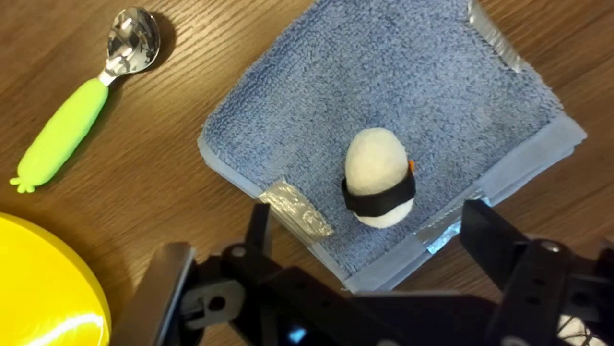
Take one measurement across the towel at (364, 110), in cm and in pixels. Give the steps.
Real span ~ 14.9 cm
Endpoints: (286, 29), (452, 201)
Apparent span = sqrt((452 - 286)**2 + (201 - 29)**2) = 239 px
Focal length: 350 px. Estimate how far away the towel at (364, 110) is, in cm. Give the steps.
Distance = focal length * real span / apparent span = 350 * 14.9 / 239 = 21.8 cm
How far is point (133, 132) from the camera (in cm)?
24.2
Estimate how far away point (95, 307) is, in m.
0.264
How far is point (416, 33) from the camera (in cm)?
19.6
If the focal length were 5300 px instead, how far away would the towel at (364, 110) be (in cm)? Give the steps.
Distance = focal length * real span / apparent span = 5300 * 14.9 / 239 = 330.4 cm
